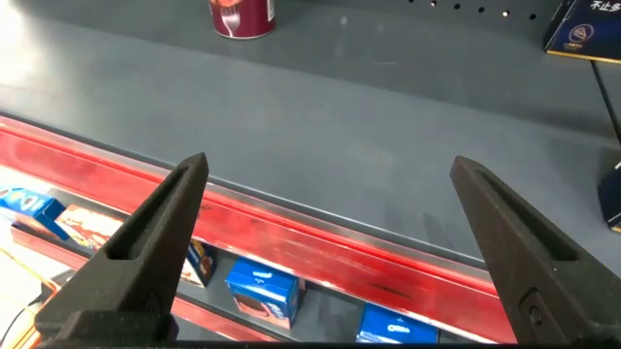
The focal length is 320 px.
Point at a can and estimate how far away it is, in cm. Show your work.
Location: (245, 17)
Opposite edges: (212, 19), (275, 19)
Span in the image = 275 - 212 = 63 px
Actual span: about 6.0 cm
Depth = focal length * actual span / span in the image = 320 * 6.0 / 63 = 30.5 cm
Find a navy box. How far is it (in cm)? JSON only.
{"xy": [386, 328], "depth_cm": 38.7}
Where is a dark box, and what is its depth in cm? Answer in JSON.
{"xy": [583, 34], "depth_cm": 28.8}
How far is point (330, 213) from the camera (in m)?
0.179
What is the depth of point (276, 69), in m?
0.271
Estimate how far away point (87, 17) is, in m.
0.326
